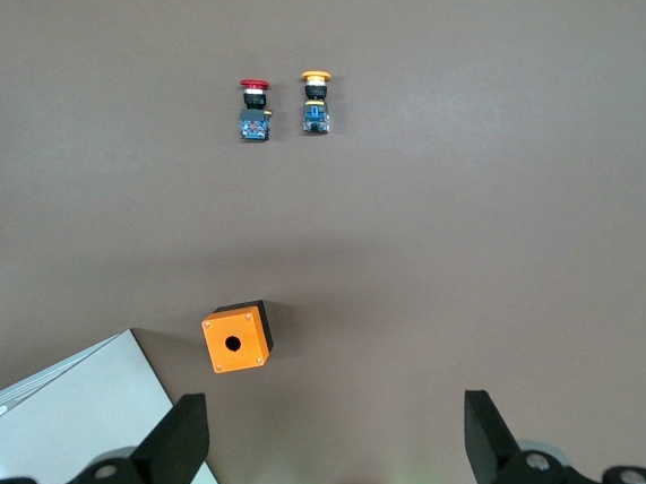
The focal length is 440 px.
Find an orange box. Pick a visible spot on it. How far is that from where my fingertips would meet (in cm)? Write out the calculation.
Where the fingertips would meet: at (335, 399), depth: about 16.4 cm
Orange box: at (238, 334), depth: about 59.5 cm
Forward = object depth - fingertip depth = 59.5 - 16.4 = 43.1 cm
Right of the fingertips: about -16.2 cm
Down from the fingertips: about 6.8 cm
Total distance = sqrt(forward^2 + right^2 + down^2) = sqrt(43.1^2 + (-16.2)^2 + 6.8^2) = 46.5 cm
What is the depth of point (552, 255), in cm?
63.7
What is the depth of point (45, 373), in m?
0.62
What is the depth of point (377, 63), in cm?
59.5
